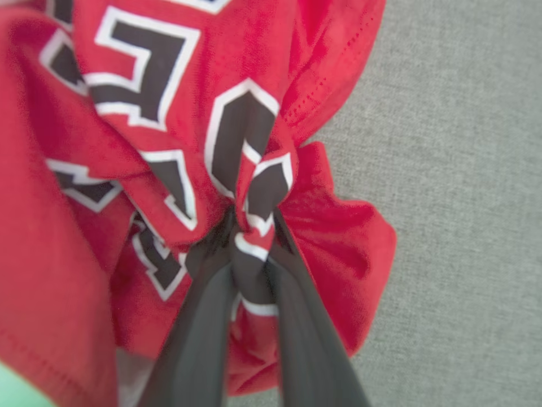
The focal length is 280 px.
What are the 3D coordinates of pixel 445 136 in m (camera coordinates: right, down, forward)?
(0.073, -0.028, 0.121)

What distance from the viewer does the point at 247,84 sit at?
83 millimetres

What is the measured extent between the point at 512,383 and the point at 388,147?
115 mm

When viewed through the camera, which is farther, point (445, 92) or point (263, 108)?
point (445, 92)

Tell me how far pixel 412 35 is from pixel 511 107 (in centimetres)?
5.3

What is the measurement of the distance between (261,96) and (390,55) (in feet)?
0.239

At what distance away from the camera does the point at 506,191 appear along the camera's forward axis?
0.123m

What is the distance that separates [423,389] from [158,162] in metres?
0.138

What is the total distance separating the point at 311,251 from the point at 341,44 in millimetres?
78

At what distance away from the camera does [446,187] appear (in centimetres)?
12.1

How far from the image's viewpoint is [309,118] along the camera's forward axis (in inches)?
4.14

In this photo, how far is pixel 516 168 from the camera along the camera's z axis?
12.4cm

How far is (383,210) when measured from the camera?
117 millimetres

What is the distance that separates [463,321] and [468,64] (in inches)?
4.31

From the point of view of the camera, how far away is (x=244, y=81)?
83 mm

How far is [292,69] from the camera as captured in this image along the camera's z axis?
98 millimetres

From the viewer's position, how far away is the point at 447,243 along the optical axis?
0.394ft

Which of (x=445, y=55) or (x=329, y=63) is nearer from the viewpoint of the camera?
(x=329, y=63)

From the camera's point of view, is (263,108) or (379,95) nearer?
(263,108)

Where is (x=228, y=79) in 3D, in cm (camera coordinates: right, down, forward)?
(-1.3, -3.9, 8.4)

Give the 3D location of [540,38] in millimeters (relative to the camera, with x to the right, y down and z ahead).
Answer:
(124, -76, 129)
